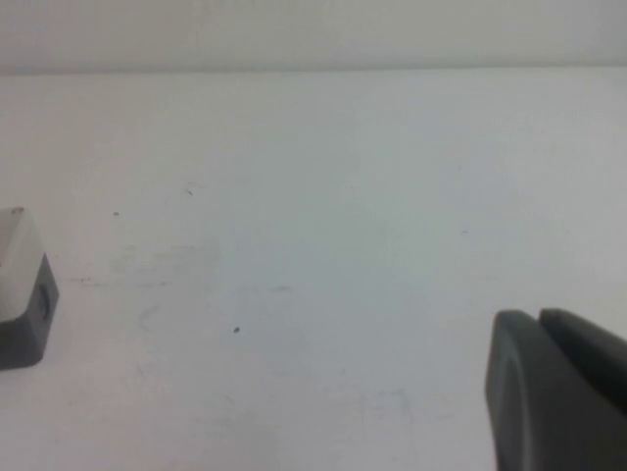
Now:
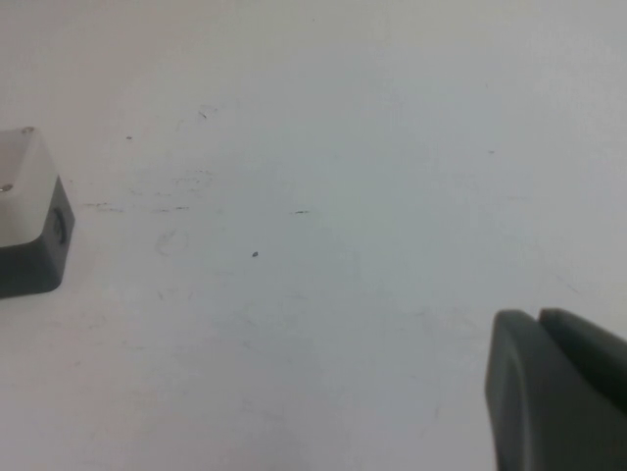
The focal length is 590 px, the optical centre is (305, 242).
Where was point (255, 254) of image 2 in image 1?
[236, 330]
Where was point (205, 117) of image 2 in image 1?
[189, 194]
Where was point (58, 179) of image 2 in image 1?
[44, 256]
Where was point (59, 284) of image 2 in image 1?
[40, 358]
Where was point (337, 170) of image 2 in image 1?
[314, 246]
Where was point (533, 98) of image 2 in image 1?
[498, 180]
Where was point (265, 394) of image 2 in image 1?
out of view
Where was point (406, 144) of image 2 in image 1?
[379, 222]
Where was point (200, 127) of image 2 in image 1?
[184, 204]
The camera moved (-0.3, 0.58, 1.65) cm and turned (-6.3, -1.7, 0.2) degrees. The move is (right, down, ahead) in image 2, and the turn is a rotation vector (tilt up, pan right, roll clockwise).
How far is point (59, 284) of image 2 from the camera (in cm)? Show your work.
Same point in image 1: (40, 358)
Lens distortion: small
With the camera's turn undone = (40, 358) rotated by (6.3, 1.7, -0.2) degrees = (65, 292)
Shift in y = 292 − 284 = 8 px, too small to triangulate
Estimated depth ≈ 33.1 cm
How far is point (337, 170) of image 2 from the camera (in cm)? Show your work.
Same point in image 1: (314, 246)
Lens distortion: small
With the camera's turn undone = (314, 246) rotated by (6.3, 1.7, -0.2) degrees = (332, 181)
Shift in y = 181 − 170 = 11 px
Pixels from centre = 181 − 242 = -61 px
Depth = (focal length × move down − pixels from centre × move ahead) / shift = (590 × 0.58 − (-61) × 1.65) / 11 = (342.2 − (-100.65)) / 11 = 442.85 / 11 = 40.3 cm
